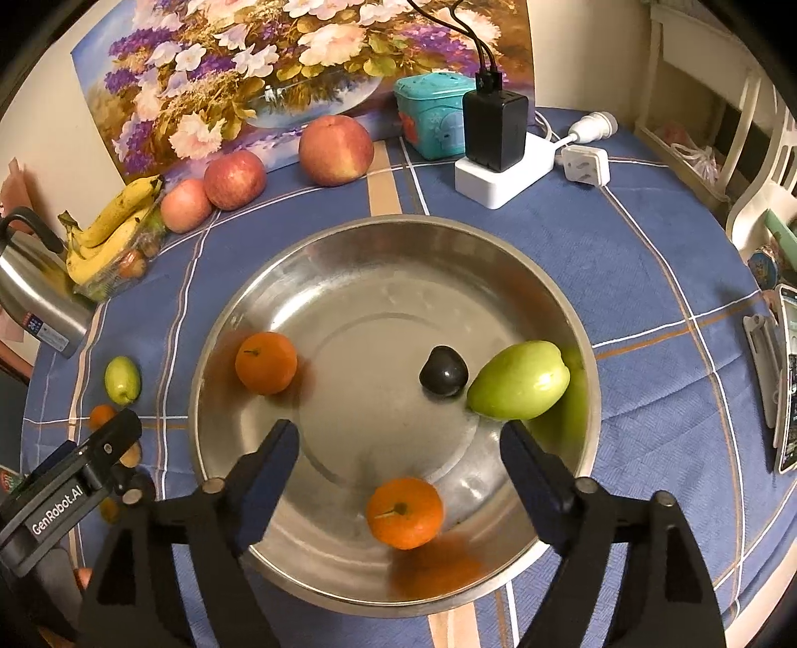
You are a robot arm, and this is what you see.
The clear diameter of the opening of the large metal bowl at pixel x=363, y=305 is 22.0 centimeters.
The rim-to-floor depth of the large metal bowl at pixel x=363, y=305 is 3.0 centimeters.
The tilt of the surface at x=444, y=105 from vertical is 0 degrees.
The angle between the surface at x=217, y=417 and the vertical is 33 degrees.
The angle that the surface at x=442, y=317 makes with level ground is 6 degrees.
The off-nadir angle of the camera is 31 degrees.
